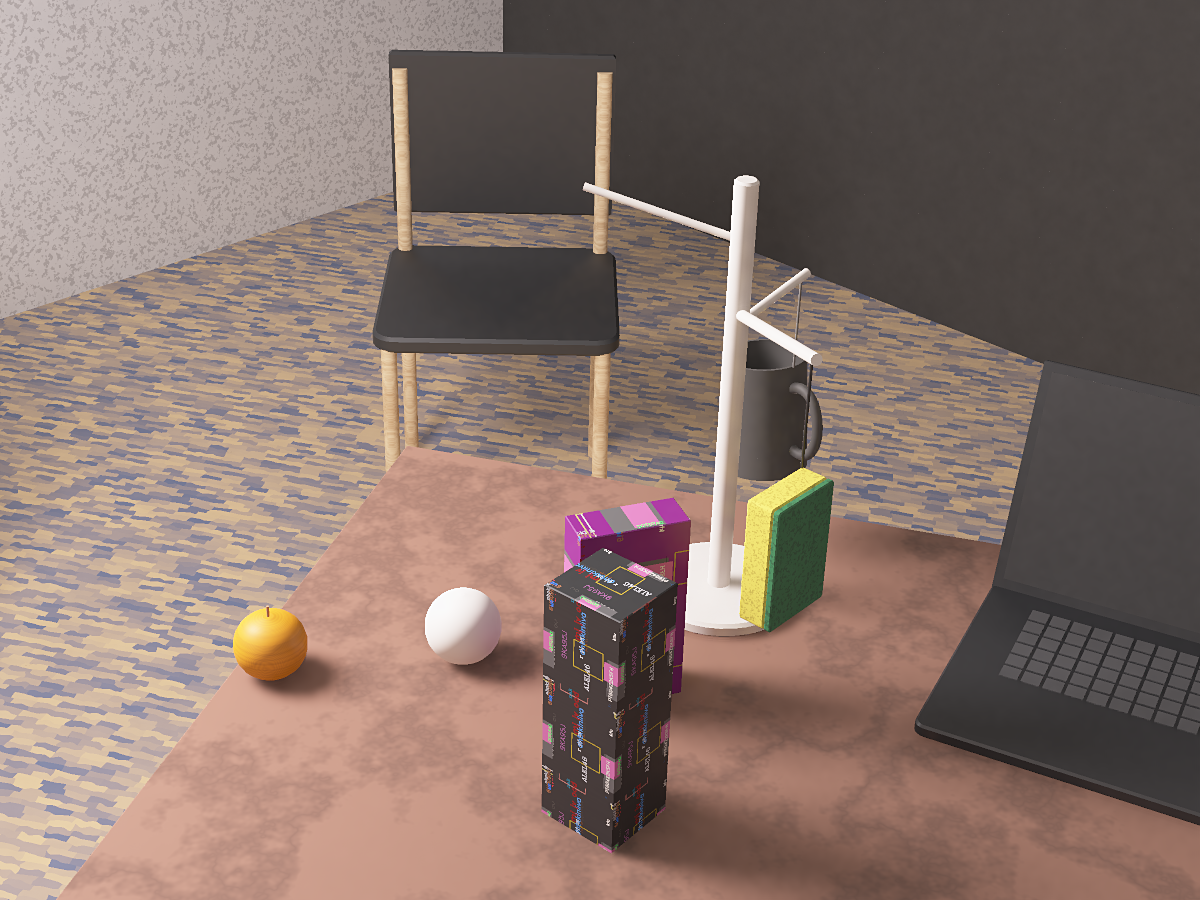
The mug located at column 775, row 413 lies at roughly 5 ft from the camera.
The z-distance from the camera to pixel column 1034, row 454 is 5 ft.
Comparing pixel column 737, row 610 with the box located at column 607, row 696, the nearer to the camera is the box located at column 607, row 696.
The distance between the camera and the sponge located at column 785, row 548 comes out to 5 ft.
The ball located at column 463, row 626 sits 5 ft from the camera.
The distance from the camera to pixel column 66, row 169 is 14 ft.
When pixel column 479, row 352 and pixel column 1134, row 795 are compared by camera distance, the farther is pixel column 479, row 352.
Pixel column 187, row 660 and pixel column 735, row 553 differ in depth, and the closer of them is pixel column 735, row 553.
